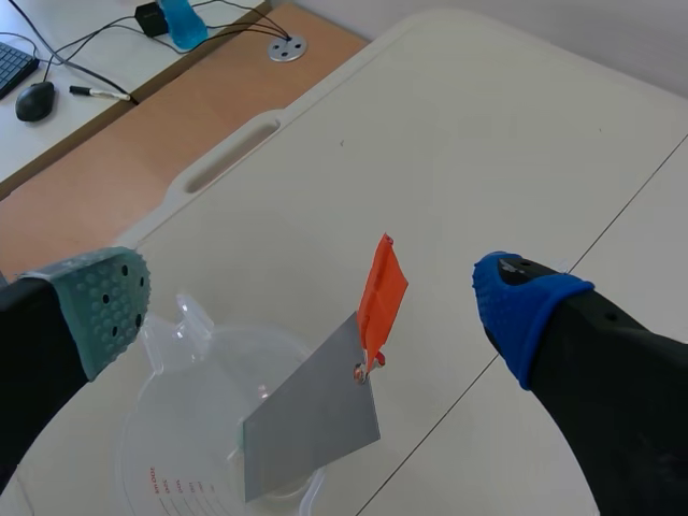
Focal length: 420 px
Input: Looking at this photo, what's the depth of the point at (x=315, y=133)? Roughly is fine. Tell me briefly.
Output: 37 centimetres from the camera.
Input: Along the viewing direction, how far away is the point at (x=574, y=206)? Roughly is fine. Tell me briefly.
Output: That's 30 centimetres.
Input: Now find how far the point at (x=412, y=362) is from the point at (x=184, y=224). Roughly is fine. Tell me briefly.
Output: Roughly 21 centimetres.
